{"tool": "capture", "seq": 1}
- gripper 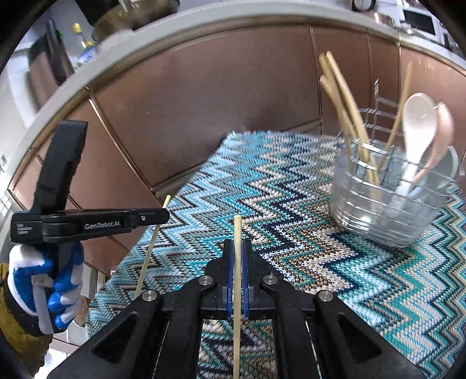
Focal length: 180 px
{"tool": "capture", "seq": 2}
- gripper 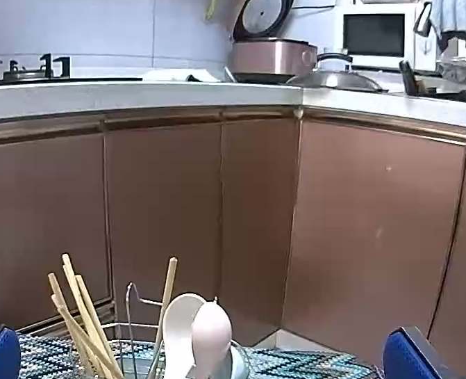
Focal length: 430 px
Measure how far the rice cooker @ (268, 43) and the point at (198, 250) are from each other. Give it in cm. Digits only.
87.1
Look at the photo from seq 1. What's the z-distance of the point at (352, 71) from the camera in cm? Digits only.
39.0
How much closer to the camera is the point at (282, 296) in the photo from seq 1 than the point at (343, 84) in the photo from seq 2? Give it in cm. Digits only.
104.1
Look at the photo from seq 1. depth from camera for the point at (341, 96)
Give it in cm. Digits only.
13.4
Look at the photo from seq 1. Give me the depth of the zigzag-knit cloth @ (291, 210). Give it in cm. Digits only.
24.6
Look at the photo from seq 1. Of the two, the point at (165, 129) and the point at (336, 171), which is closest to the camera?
point at (336, 171)
